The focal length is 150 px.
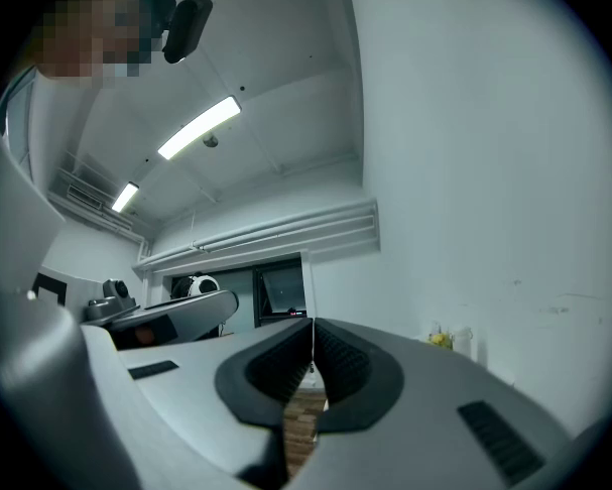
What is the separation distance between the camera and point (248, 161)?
216.1cm

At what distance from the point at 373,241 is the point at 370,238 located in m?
0.054

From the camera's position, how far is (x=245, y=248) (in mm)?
2167

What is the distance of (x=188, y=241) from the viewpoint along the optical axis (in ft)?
8.146

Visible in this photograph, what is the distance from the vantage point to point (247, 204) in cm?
234.4

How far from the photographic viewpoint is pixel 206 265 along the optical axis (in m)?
2.315

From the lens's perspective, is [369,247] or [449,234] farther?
[369,247]

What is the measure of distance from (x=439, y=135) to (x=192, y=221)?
11.728 ft

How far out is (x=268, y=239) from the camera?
209.6cm

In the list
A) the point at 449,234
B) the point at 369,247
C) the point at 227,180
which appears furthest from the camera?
the point at 227,180

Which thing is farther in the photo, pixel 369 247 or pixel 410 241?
pixel 369 247

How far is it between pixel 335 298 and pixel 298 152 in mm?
2161

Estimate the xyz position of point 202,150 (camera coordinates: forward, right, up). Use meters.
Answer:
(1.799, -1.565, 1.389)

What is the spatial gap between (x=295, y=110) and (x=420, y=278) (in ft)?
7.364

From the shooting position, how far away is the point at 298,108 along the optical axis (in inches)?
59.91

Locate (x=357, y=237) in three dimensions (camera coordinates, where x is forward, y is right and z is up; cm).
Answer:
(185.3, 65.2, 9.5)

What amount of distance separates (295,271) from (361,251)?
0.996 meters

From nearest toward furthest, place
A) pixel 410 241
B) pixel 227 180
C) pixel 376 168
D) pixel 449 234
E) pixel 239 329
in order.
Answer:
pixel 449 234 < pixel 410 241 < pixel 376 168 < pixel 239 329 < pixel 227 180

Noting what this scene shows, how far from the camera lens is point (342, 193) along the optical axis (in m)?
1.977

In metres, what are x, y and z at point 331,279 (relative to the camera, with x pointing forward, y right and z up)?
(1.758, 0.297, -0.415)

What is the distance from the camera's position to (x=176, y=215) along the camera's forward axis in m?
2.823

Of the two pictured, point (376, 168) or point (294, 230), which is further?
point (294, 230)

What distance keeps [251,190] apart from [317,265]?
5.581 ft
